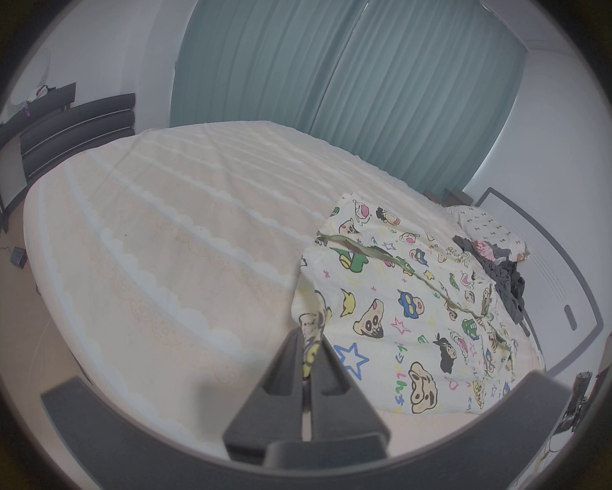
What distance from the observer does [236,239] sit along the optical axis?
0.180 m

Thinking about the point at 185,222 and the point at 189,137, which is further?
the point at 189,137

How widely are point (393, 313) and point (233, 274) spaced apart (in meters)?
0.172

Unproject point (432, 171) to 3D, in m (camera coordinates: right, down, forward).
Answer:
(1.266, -0.731, 1.303)

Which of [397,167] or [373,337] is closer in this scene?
[373,337]

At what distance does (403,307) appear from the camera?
17.3 cm

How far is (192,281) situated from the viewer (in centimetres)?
12.7

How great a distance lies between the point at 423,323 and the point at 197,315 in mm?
242

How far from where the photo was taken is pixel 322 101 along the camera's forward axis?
1.116 m

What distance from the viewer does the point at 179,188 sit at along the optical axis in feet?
0.680

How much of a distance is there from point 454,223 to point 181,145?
4.655 feet

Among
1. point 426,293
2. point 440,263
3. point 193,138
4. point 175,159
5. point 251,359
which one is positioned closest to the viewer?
point 251,359

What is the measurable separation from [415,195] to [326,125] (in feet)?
3.093

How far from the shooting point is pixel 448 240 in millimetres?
526

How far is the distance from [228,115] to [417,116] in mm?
1742

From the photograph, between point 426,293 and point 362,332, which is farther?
point 426,293

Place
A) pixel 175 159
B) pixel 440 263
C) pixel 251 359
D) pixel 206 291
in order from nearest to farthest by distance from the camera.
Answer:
pixel 251 359, pixel 206 291, pixel 175 159, pixel 440 263

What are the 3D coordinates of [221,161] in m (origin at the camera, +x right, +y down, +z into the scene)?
(-0.183, -0.183, 0.314)

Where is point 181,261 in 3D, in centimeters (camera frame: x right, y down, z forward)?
(-11.7, 1.6, 13.4)

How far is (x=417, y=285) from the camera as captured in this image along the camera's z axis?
0.686 ft

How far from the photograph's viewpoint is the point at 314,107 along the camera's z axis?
1153 millimetres

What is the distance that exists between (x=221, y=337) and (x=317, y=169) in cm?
47.8

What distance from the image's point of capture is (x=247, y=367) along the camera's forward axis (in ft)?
0.321
